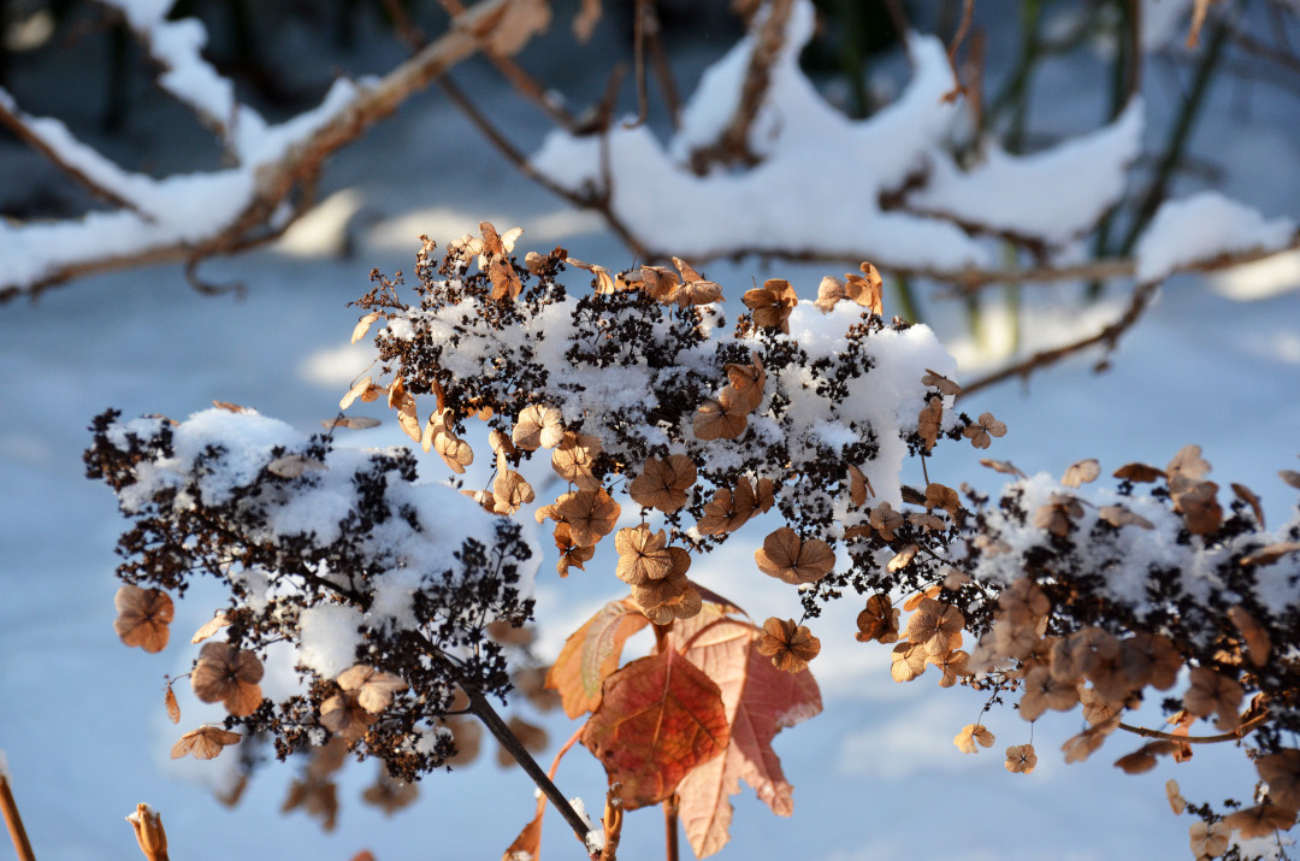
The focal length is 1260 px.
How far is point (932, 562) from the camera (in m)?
0.359
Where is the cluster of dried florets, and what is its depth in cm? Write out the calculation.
Pixel: (312, 581)
Opposite edges: (86, 455), (503, 689)
Span in pixels = √((503 − 86)² + (689 − 455)²) = 478 px
Physical span ≈ 13.4 cm
Distance from the camera = focal length × physical span / span in pixels = 1260 × 13.4 / 478 = 35.3 cm
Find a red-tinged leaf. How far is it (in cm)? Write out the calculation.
Pixel: (655, 726)
Opposite edges: (619, 796), (695, 665)
Span in pixels = √((695 − 619)² + (796 − 665)²) = 151 px
Physical span ≈ 4.9 cm
Distance from the camera = focal length × physical span / span in pixels = 1260 × 4.9 / 151 = 40.9 cm
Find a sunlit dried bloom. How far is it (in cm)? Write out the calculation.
Pixel: (795, 556)
Opposite edges: (754, 552), (833, 564)
Span in pixels = √((833 − 754)² + (564 − 552)²) = 80 px
Physical span ≈ 2.2 cm
Distance from the camera = focal length × physical span / span in pixels = 1260 × 2.2 / 80 = 34.6 cm
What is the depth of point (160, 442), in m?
0.336
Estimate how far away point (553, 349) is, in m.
0.359
